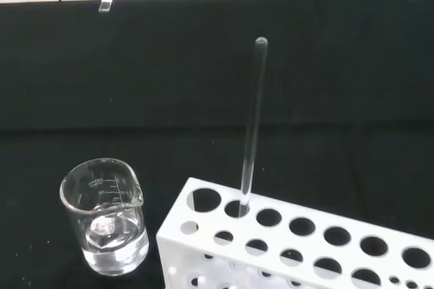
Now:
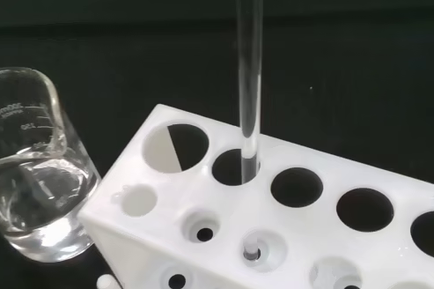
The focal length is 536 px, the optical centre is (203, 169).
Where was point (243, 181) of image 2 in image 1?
[240, 216]
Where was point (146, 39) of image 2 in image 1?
[154, 137]
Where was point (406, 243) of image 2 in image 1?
[321, 240]
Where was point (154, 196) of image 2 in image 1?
[196, 224]
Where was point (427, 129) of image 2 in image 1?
[331, 192]
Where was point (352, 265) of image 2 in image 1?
[298, 251]
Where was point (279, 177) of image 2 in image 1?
[259, 213]
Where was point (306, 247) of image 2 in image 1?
[276, 244]
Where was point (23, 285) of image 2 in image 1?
out of view
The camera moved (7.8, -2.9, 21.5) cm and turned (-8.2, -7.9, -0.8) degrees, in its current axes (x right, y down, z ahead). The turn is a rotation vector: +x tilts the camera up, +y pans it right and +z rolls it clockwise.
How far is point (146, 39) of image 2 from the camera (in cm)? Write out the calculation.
Same point in image 1: (154, 137)
Lens distortion: small
With the camera's turn undone = (154, 137) rotated by (8.2, 7.9, 0.8) degrees = (229, 59)
Parallax in x = 229 - 146 = 83 px
Pixels from centre = 229 - 203 = 26 px
Depth = (focal length · move right - pixels from centre · move ahead) / parallax = (536 · 7.8 - 26 · 21.5) / 83 = (4180.8 - 559) / 83 = 3621.8 / 83 = 43.6 cm
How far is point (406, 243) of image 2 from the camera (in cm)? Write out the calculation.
Same point in image 1: (321, 240)
Lens distortion: small
With the camera's turn undone = (321, 240) rotated by (8.2, 7.9, 0.8) degrees = (400, 166)
Parallax in y = 166 - 243 = -77 px
Pixels from centre = 166 - 169 = -3 px
Depth = (focal length · move down - pixels from centre · move ahead) / parallax = (536 · (-2.9) - (-3) · 21.5) / (-77) = (-1554.4 - (-64.5)) / (-77) = -1489.9 / (-77) = 19.3 cm
